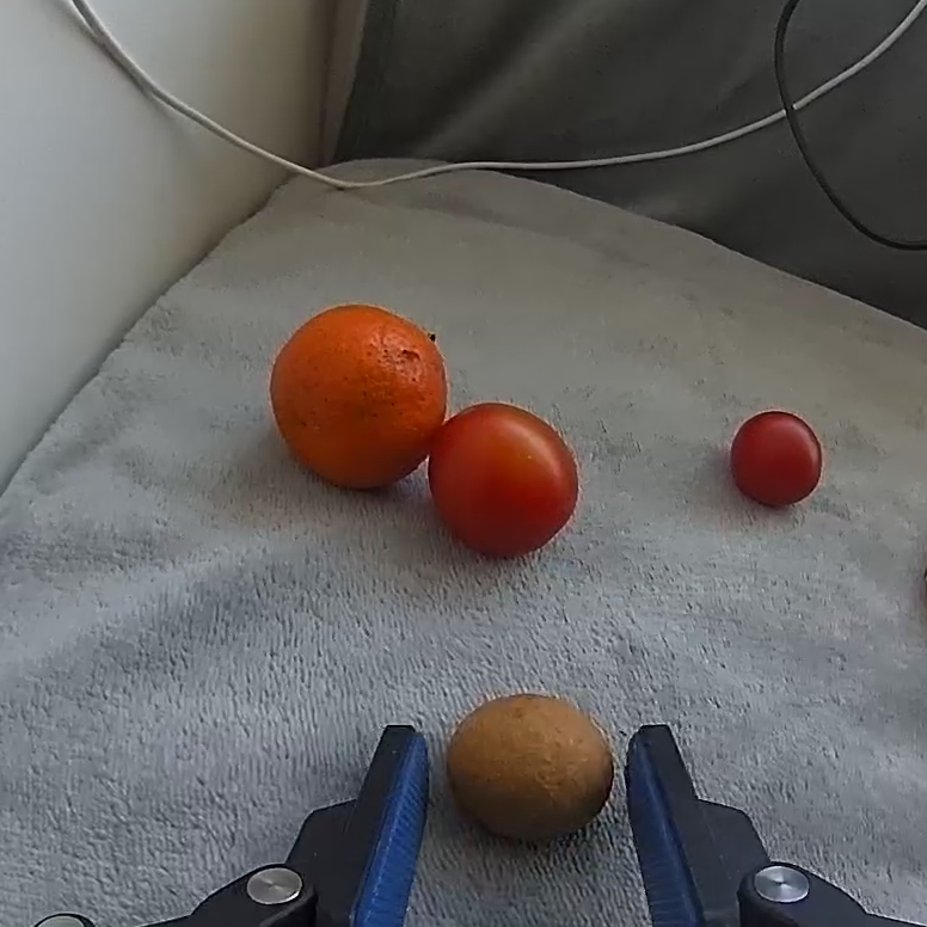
| the bigger red tomato at (498, 461)_width (mm) | 30 |
| width of the brown oval kiwi-like fruit at (532, 768) in scene (mm) | 26 |
| far object the brown oval kiwi-like fruit at (532, 768) vs the bigger red tomato at (498, 461) | bigger red tomato |
